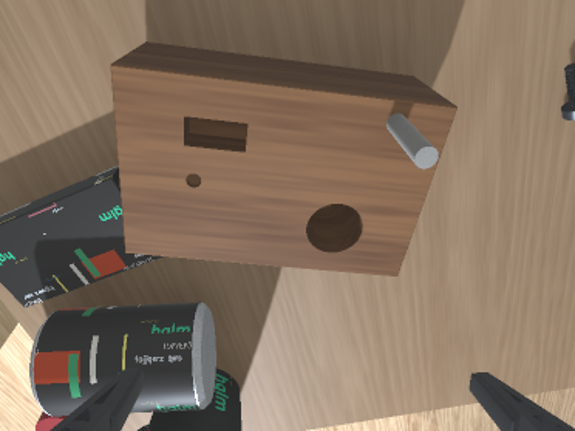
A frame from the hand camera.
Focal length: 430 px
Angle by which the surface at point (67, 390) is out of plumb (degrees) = 73
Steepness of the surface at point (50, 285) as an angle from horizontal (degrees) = 0
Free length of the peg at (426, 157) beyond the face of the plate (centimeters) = 4.1
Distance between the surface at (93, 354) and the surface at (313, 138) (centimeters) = 19.2
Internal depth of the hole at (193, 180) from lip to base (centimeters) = 0.3
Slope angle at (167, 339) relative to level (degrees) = 64
